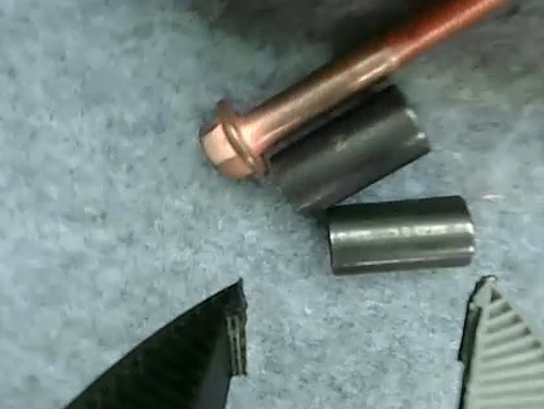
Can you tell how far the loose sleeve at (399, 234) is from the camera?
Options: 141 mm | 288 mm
141 mm
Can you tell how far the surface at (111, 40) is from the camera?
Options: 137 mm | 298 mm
137 mm
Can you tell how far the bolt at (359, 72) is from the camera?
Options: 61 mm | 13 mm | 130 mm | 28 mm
130 mm
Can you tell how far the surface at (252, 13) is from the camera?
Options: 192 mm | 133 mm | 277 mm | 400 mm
133 mm
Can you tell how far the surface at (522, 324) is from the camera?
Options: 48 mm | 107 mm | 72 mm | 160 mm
107 mm
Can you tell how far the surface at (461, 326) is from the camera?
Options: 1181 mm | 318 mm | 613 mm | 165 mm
165 mm
